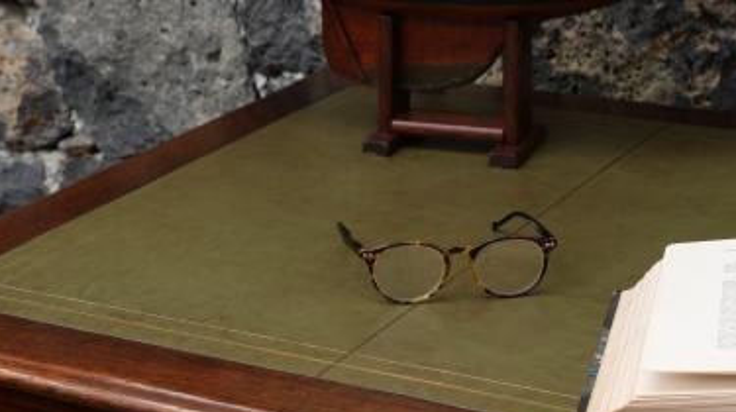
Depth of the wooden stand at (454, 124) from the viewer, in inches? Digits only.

78.0

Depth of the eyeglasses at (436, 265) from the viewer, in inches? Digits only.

67.6

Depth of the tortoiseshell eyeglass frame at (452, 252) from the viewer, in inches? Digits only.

67.1

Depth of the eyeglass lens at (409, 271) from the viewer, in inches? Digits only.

67.8

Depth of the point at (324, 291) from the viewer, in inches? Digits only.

67.6

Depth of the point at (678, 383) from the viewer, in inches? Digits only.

58.6

